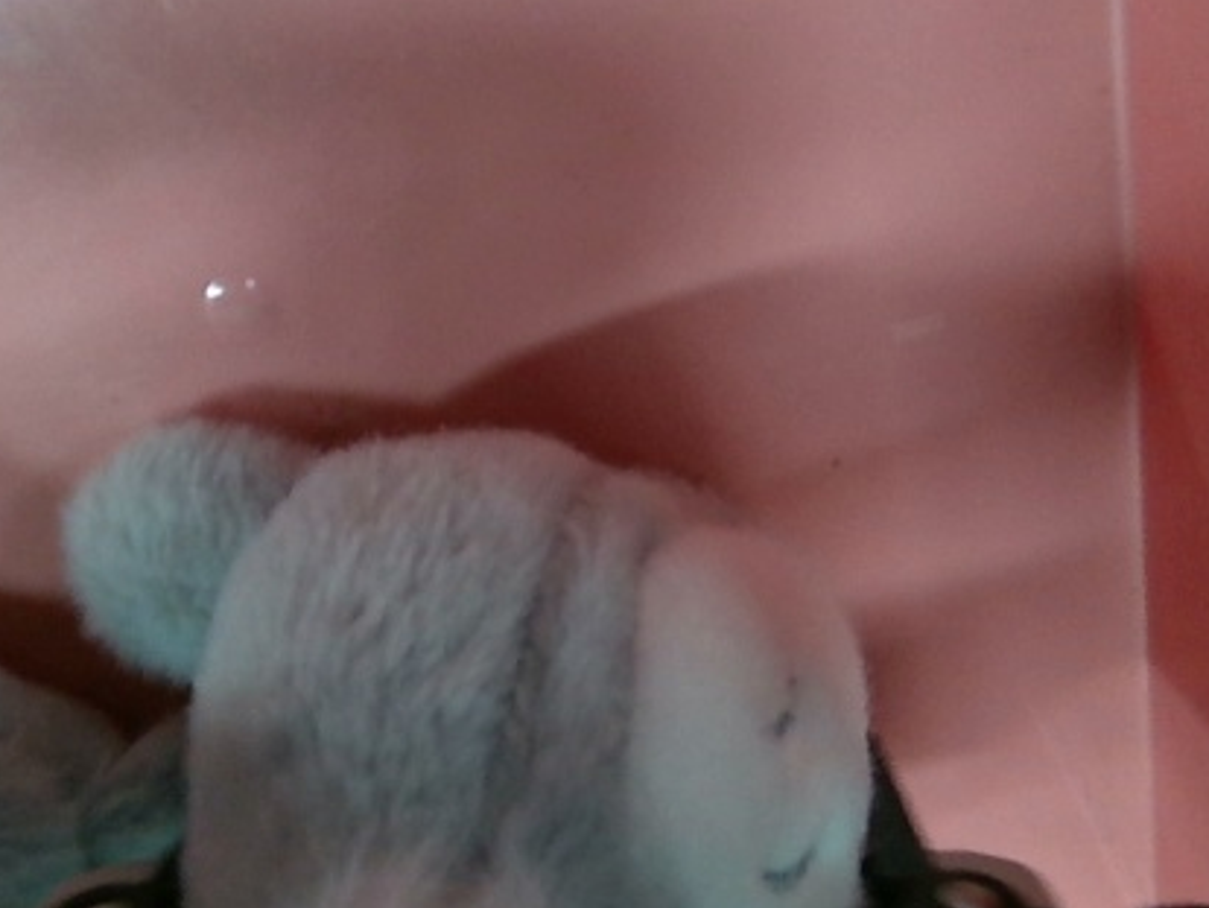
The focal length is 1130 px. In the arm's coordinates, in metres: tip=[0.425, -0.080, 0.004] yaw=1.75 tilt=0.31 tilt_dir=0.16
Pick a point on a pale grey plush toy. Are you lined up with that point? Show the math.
Pale grey plush toy: at (527, 760)
Going straight down, the gripper lands at: (569, 727)
Gap right in the picture ≈ 0.001 m
Gap up in the picture ≈ 0.051 m, after correcting for the viewing angle (in raw pixels, the point is below the landing spot)
Picture right, in the arm's axes = (cos(yaw), sin(yaw)) = (cos(1.75), sin(1.75)) = (-0.178, 0.984)
Picture up, in the arm's axes = (-sin(yaw), cos(yaw)) = (-0.984, -0.178)
Move = gap right × picture right + gap up × picture up = 0.001 × (-0.178, 0.984) + 0.051 × (-0.984, -0.178) = (-0.050, -0.008) m
Target = tip + move = (0.425, -0.080) + (-0.050, -0.008) = (0.375, -0.088) m
Length of the move = √((-0.050)² + (-0.008)²) = 0.051 m
Lined up (within 0.02 m)? 0.051 ≥ 0.02, so no
